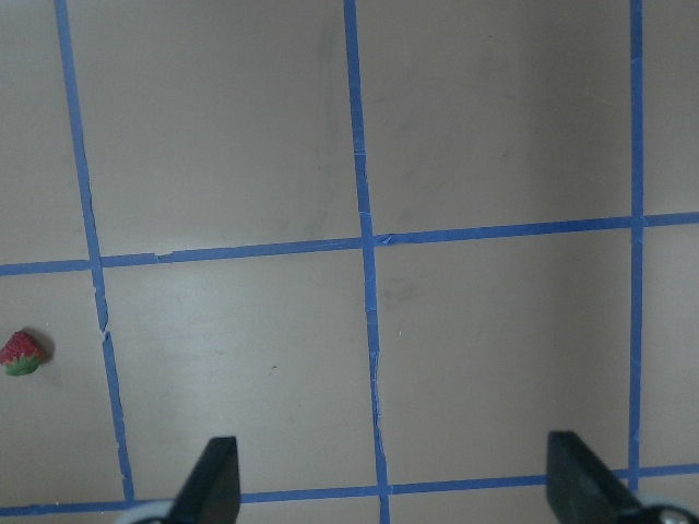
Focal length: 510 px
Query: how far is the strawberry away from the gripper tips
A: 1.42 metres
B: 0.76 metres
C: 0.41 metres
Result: C
